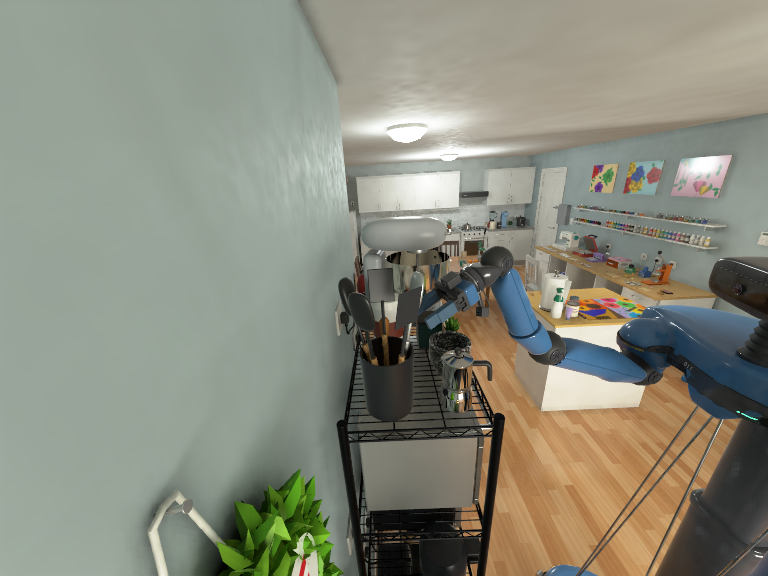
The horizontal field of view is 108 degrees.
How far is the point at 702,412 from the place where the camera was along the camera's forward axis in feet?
8.140

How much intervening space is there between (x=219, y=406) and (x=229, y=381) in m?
0.026

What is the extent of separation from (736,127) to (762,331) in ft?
12.037

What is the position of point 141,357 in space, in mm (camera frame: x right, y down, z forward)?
(-162, 46, 188)

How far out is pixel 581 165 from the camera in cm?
479.1

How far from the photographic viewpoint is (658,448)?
218.8 centimetres

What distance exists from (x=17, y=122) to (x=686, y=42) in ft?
5.325

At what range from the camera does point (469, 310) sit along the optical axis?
15.190 feet

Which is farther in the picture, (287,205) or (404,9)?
(404,9)

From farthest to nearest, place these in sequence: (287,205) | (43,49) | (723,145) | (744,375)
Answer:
(723,145), (744,375), (287,205), (43,49)

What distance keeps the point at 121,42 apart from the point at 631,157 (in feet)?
17.485

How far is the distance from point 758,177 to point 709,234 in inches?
23.60

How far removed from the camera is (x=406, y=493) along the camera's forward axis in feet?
2.447

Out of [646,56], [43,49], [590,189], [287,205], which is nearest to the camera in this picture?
[43,49]

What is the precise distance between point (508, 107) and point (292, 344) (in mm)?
1949

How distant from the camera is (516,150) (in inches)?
190.87

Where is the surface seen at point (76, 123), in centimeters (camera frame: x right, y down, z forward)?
(-17.0, -9.1, 15.5)

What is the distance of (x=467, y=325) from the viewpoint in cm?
416.6

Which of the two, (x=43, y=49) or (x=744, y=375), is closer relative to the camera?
(x=43, y=49)

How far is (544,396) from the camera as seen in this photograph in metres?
2.532

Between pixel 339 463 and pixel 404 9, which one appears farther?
pixel 339 463

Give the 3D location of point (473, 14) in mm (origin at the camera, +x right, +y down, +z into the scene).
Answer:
(226, -691, 709)

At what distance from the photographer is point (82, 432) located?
5.90 inches
